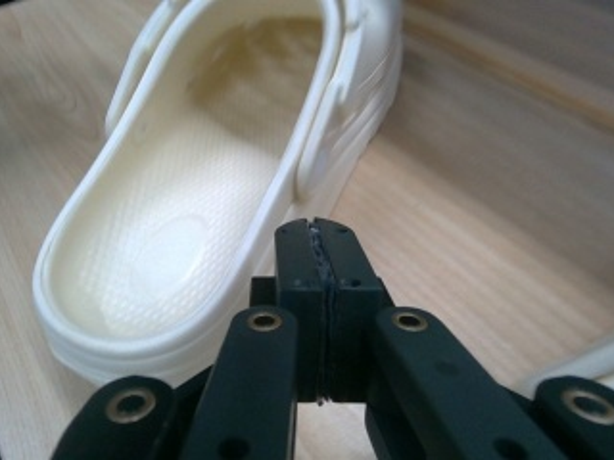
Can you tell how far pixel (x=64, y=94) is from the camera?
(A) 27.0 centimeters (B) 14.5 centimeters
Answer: (A) 27.0 centimeters
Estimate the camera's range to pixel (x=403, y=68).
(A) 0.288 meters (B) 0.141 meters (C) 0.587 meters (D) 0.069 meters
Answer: (A) 0.288 meters
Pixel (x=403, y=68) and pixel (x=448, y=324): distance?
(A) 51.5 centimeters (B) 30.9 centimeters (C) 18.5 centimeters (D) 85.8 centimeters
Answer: (C) 18.5 centimeters
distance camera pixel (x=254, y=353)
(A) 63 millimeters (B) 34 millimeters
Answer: (A) 63 millimeters
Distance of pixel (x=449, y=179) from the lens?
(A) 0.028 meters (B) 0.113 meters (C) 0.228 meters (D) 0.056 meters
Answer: (C) 0.228 meters
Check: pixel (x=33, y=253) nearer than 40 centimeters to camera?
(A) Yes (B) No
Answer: (A) Yes
